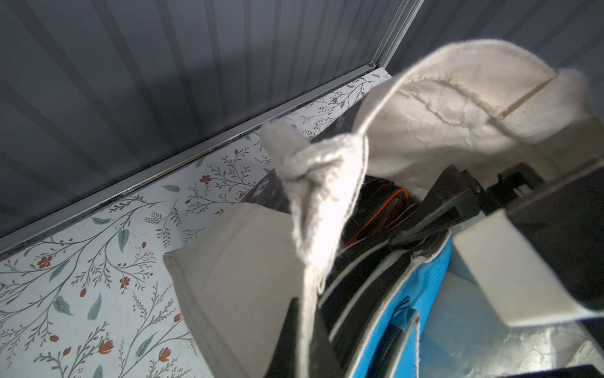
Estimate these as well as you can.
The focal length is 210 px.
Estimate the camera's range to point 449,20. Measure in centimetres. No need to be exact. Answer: 52 centimetres
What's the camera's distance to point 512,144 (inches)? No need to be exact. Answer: 6 inches
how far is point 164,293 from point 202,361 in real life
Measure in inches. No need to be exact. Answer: 4 inches
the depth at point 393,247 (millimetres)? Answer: 186 millimetres
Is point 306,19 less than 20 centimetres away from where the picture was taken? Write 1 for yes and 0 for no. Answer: 0
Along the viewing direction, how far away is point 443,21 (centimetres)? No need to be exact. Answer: 53 centimetres
